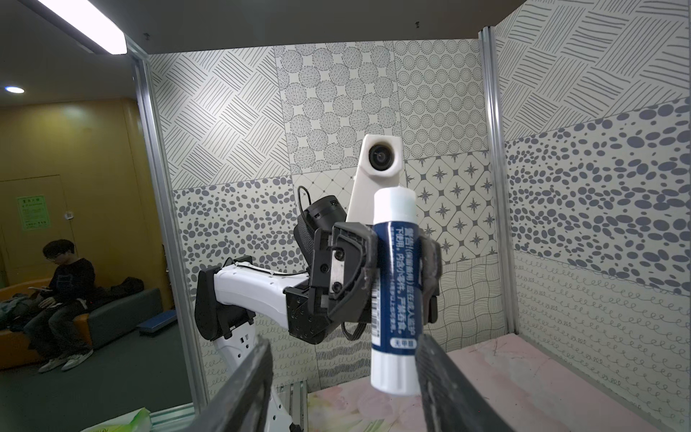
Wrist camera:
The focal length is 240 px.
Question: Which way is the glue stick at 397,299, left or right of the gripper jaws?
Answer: Right, judging by the image.

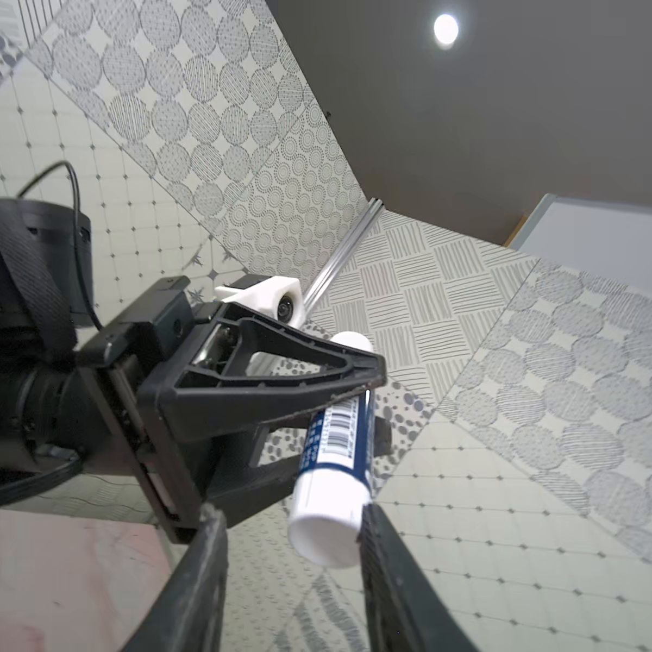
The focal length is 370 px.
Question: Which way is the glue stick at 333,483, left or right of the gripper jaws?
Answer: Right, judging by the image.

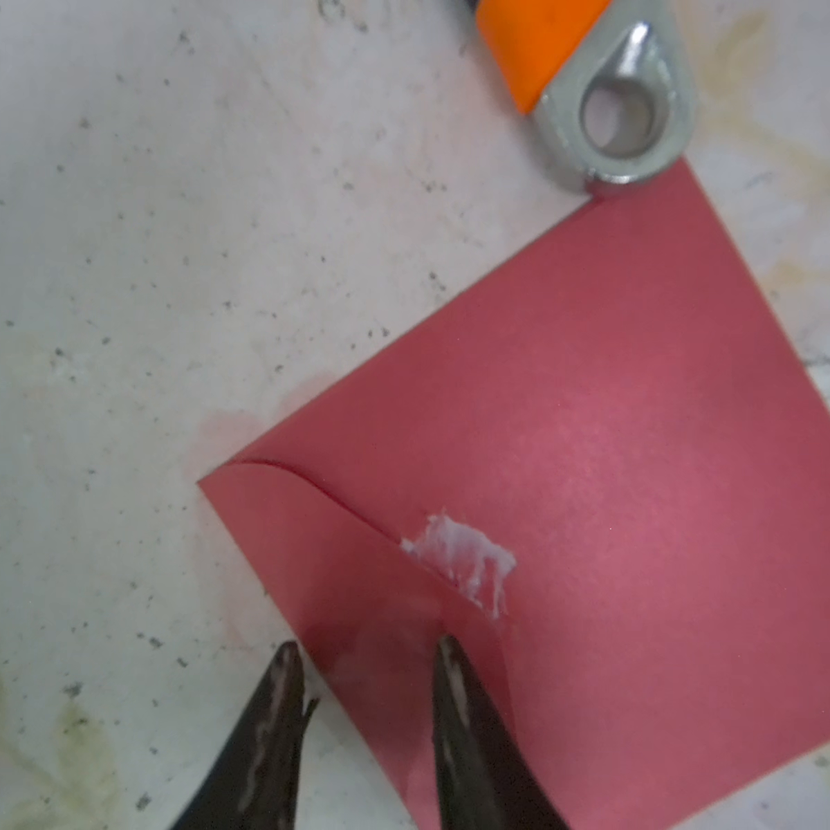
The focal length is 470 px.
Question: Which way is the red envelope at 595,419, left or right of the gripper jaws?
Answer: Right, judging by the image.

